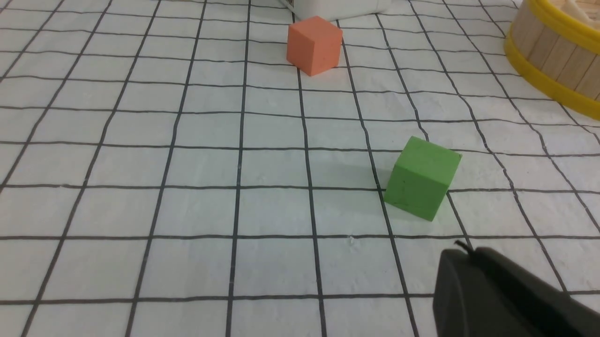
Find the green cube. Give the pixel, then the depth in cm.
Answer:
(421, 178), 26.2 cm

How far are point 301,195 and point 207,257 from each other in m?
0.076

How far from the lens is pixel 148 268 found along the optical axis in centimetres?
23.7

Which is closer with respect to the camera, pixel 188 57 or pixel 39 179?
pixel 39 179

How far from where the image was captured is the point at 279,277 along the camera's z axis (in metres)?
0.241

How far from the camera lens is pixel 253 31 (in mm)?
444

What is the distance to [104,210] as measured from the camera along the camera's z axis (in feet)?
0.859

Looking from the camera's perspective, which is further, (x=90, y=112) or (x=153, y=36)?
(x=153, y=36)

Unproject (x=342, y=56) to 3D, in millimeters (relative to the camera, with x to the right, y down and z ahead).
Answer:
(39, -117, 424)

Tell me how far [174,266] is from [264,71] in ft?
0.705

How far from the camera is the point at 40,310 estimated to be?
0.215 meters

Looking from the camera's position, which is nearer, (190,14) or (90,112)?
(90,112)

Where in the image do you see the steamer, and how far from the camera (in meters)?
(553,61), 0.394 meters

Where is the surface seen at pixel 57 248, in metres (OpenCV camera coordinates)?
(-0.138, 0.042, 0.240)

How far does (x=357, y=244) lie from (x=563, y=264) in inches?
5.27

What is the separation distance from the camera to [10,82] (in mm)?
344

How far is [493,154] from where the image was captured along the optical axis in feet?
1.120

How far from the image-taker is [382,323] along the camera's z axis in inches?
9.03

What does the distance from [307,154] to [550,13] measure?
26.6cm
